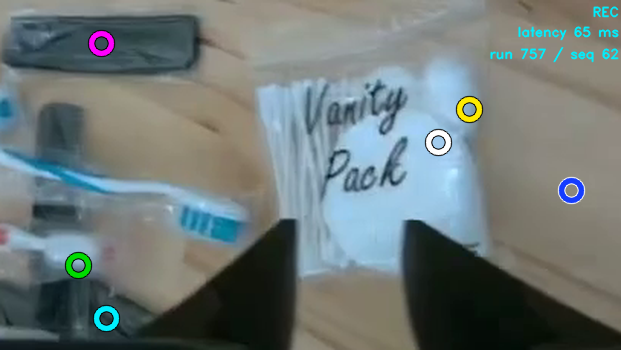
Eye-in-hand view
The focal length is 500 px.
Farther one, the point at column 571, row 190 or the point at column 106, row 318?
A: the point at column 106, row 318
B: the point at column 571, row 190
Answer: A
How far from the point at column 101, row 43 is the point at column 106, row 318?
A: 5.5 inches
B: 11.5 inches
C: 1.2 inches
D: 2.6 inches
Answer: A
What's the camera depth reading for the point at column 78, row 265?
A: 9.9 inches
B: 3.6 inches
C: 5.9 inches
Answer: A
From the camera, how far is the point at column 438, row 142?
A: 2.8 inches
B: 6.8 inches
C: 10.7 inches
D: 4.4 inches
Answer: B
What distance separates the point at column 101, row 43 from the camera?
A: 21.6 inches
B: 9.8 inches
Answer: B
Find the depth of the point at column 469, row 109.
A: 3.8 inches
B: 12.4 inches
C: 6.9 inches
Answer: C
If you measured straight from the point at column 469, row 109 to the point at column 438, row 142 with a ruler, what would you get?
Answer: 0.7 inches
